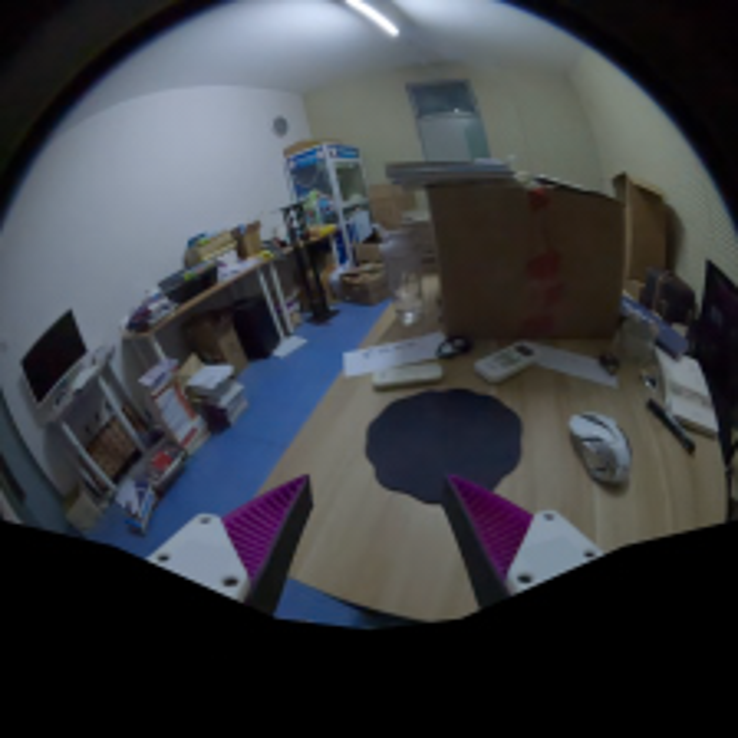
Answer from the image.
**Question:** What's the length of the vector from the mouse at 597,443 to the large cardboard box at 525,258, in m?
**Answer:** 0.336 m.

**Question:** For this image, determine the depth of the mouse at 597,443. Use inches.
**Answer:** 10.1 in.

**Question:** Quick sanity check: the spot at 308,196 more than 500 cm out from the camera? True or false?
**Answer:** False.

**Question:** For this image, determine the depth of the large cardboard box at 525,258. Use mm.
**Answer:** 432 mm.

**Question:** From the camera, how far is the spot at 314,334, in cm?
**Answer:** 239.9 cm.

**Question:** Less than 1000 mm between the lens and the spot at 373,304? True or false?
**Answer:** False.

